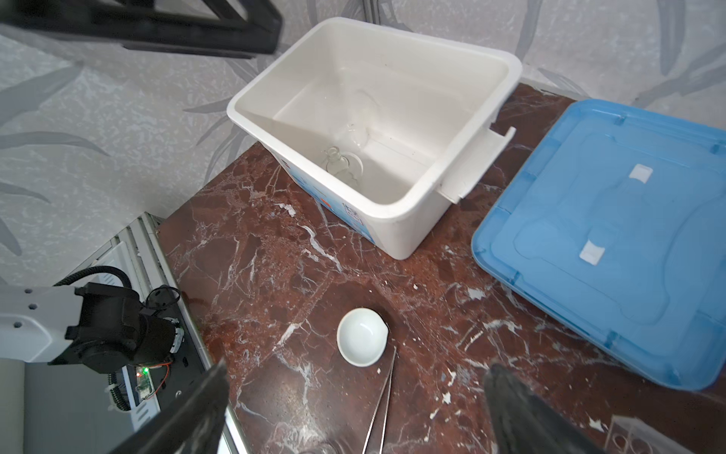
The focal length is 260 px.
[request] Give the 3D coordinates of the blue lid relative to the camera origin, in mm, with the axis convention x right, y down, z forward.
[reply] (320, 8, 329)
